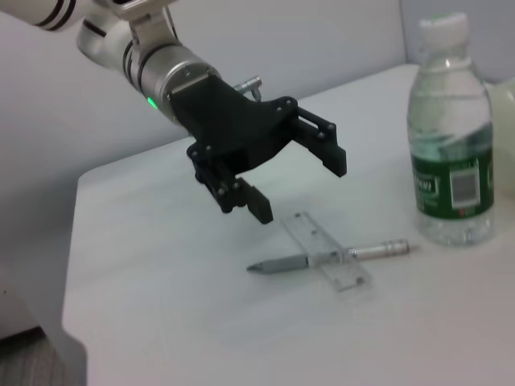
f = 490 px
The camera sees the silver pen at a depth of 405 millimetres.
